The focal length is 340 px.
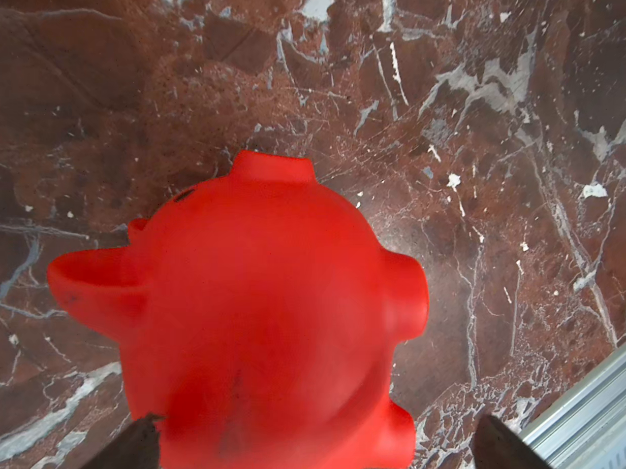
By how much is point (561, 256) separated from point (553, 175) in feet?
0.202

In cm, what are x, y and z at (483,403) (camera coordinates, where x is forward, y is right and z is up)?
(26.6, 13.4, -12.5)

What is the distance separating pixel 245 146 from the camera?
175 millimetres

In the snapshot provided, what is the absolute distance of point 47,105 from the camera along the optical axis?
146 mm

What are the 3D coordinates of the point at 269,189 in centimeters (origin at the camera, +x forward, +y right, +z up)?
(10.7, -1.4, 1.3)

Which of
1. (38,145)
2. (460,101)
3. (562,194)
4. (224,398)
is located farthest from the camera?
(562,194)

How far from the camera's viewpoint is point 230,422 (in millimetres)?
86

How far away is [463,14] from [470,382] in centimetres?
23.4

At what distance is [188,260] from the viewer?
0.304 feet

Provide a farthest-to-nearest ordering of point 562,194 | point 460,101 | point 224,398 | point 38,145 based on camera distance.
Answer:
point 562,194 > point 460,101 > point 38,145 > point 224,398

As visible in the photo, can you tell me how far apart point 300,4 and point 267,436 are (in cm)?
17.6

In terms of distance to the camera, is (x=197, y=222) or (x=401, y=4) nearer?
(x=197, y=222)

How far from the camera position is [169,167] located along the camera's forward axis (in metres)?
0.165

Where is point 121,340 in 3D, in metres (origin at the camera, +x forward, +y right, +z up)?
(0.098, -0.055, -0.029)

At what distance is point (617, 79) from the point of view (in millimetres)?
248

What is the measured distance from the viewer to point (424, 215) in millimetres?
217

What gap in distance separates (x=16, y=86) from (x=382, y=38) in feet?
0.563

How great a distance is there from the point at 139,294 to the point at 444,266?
192 mm

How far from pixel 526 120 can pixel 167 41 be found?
220mm

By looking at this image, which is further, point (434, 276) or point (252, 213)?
point (434, 276)

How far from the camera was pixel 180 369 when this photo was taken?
0.294ft

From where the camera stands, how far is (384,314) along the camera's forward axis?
4.05 inches

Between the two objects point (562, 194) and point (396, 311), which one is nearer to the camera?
point (396, 311)
